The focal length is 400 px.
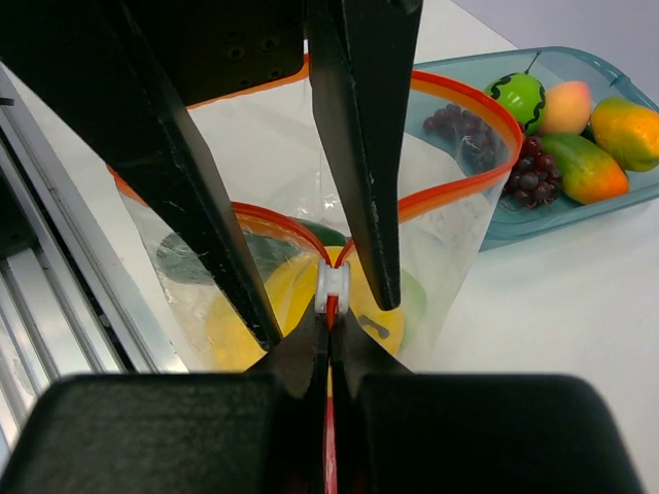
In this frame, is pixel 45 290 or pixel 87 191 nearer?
pixel 45 290

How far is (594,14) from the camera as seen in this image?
580 mm

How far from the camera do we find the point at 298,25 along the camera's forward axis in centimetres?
11.0

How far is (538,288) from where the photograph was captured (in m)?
0.440

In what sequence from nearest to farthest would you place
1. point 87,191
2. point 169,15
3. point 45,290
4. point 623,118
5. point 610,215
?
point 169,15, point 45,290, point 87,191, point 623,118, point 610,215

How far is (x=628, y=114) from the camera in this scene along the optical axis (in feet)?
1.560

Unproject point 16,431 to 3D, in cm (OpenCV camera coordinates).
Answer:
(-24.3, 13.8, 30.6)

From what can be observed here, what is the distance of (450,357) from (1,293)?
417mm

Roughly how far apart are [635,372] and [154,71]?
1.640 feet

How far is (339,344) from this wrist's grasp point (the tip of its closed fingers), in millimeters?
53

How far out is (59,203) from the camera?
415 millimetres

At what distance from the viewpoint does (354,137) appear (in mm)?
85

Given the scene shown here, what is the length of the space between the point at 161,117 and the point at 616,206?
1.510ft

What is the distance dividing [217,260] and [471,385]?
0.228ft

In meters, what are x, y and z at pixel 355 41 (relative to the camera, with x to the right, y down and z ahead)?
(0.004, -0.037, 0.071)

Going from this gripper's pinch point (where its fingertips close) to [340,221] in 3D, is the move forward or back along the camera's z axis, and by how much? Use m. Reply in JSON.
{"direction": "forward", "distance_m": 0.290}

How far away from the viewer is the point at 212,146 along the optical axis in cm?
47.7

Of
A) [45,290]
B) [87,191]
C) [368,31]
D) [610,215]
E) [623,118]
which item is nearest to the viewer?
[368,31]

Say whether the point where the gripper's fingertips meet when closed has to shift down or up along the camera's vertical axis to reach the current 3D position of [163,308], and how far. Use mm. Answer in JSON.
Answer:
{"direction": "down", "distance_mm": 33}

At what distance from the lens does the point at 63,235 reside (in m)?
0.399

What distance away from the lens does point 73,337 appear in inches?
13.68

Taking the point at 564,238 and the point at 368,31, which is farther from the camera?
the point at 564,238

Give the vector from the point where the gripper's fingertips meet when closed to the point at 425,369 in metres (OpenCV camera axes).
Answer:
(0.087, 0.091, 0.225)

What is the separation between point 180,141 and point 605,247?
54.5cm

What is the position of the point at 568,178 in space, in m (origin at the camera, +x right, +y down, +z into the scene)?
(0.283, -0.088, 0.481)

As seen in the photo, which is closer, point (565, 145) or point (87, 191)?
point (87, 191)

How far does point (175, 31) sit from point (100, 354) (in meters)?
0.327
